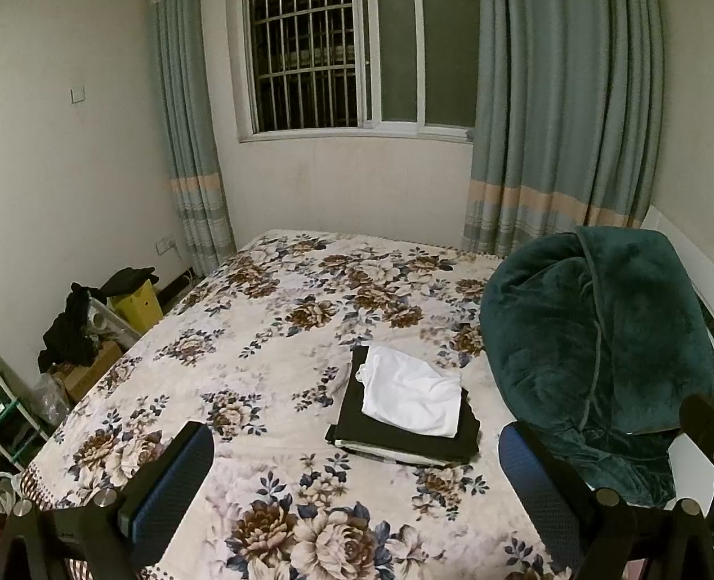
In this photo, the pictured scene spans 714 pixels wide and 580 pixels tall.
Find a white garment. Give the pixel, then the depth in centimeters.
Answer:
(412, 390), 77.3 centimeters

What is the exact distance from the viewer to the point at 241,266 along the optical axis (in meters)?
1.636

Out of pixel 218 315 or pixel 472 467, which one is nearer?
pixel 472 467

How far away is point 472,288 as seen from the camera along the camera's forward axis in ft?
4.564

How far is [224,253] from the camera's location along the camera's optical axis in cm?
239.2

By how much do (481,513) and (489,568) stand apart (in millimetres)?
146

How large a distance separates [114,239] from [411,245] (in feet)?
6.074

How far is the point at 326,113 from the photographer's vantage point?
1.999m

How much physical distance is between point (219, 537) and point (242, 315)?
85.7cm

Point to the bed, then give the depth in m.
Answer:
(297,548), 0.587 m

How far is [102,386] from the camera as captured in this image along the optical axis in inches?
38.01

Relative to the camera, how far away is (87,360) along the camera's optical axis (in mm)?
1392

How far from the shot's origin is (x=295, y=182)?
6.766 ft

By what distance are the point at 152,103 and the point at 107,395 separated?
198.0 cm

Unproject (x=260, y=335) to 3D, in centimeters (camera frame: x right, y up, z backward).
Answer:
(-34.4, -16.1, -119.6)

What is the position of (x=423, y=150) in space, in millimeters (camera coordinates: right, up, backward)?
(352, 751, -1724)

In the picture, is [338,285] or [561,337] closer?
[561,337]

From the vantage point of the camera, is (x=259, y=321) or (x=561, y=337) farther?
(x=259, y=321)

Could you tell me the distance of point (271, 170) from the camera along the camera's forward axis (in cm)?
207.3
